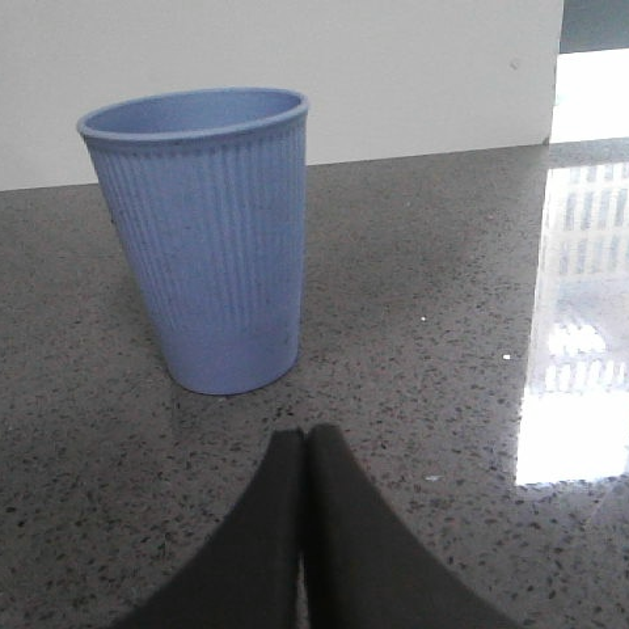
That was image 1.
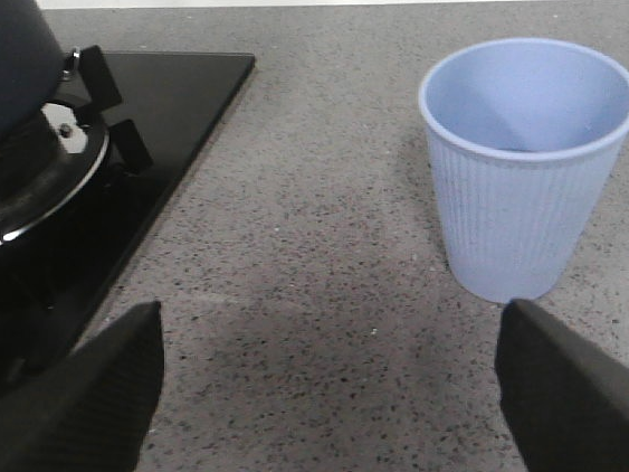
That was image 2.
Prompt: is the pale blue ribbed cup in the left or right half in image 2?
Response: Right.

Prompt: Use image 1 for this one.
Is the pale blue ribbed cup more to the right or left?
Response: Left.

